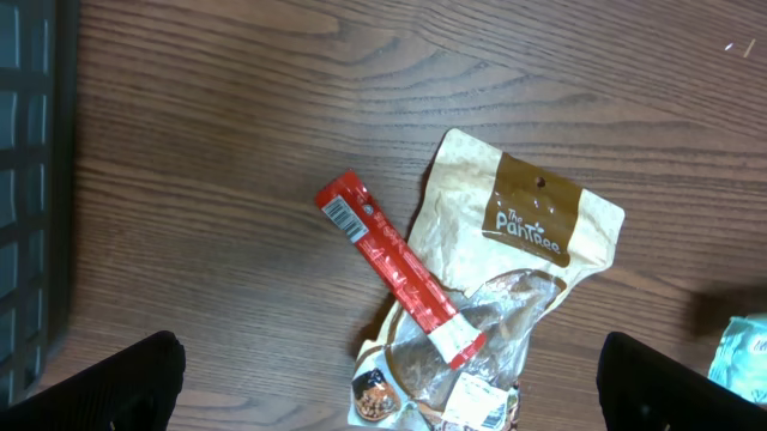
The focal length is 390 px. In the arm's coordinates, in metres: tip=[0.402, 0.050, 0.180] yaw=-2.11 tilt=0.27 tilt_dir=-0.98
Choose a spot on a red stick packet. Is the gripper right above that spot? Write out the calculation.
Red stick packet: pixel (344, 201)
Going straight down, the gripper lands at: (354, 211)
Gap right in the image ≈ -0.007 m
Gap up in the image ≈ 0.006 m
Image right, in the arm's axes = (cos(yaw), sin(yaw)) = (cos(-2.11), sin(-2.11)) = (-0.513, -0.858)
Image up, in the arm's axes = (-sin(yaw), cos(yaw)) = (0.858, -0.513)
Move = gap right * image right + gap up * image up = -0.007 * (-0.513, -0.858) + 0.006 * (0.858, -0.513) = (0.009, 0.003) m
Goal = tip + move = (0.402, 0.050) + (0.009, 0.003) = (0.411, 0.053) m
Distance to move = sqrt(0.009^2 + 0.003^2) = 0.009 m
Lined up (within 0.02 m)? 0.009 < 0.02, so yes
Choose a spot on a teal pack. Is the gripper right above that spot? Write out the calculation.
Teal pack: pixel (738, 365)
Going straight down, the gripper lands at: (354, 211)
Gap right in the image ≈ 0.303 m
Gap up in the image ≈ -0.126 m
Image right, in the arm's axes = (cos(yaw), sin(yaw)) = (cos(-2.11), sin(-2.11)) = (-0.513, -0.858)
Image up, in the arm's axes = (-sin(yaw), cos(yaw)) = (0.858, -0.513)
Move = gap right * image right + gap up * image up = 0.303 * (-0.513, -0.858) + (-0.126) * (0.858, -0.513) = (-0.264, -0.195) m
Goal = tip + move = (0.402, 0.050) + (-0.264, -0.195) = (0.138, -0.145) m
Distance to move = sqrt((-0.264)^2 + (-0.195)^2) = 0.328 m
Lined up (within 0.02 m)? 0.328 >= 0.02, so no
